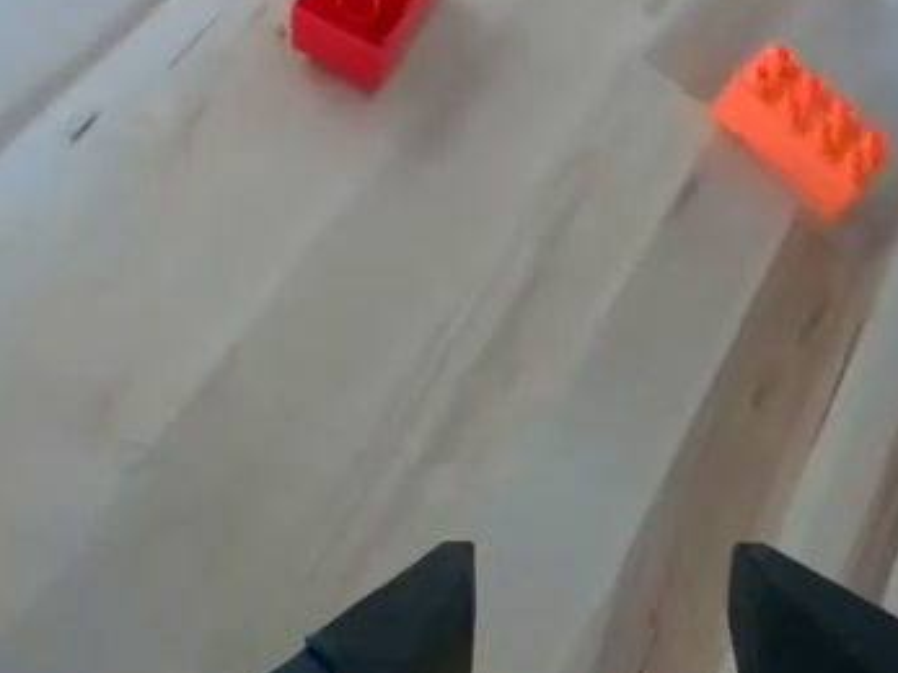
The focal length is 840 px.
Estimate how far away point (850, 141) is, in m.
0.318
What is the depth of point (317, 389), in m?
0.253
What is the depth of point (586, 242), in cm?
29.5
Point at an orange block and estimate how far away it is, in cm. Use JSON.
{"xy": [777, 107], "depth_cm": 31.4}
